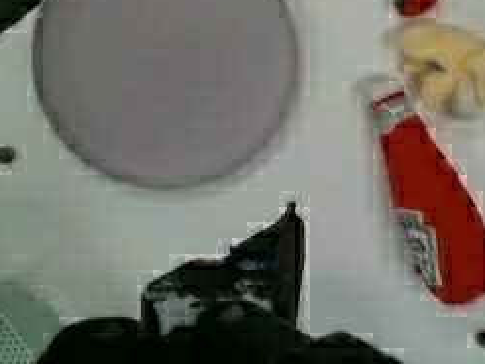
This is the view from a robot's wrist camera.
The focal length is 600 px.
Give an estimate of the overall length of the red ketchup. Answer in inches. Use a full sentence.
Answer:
The actual length of the red ketchup is close to 7.7 inches.
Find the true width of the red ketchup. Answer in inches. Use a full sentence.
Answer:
Width-wise, the red ketchup comes in at 2.5 inches.
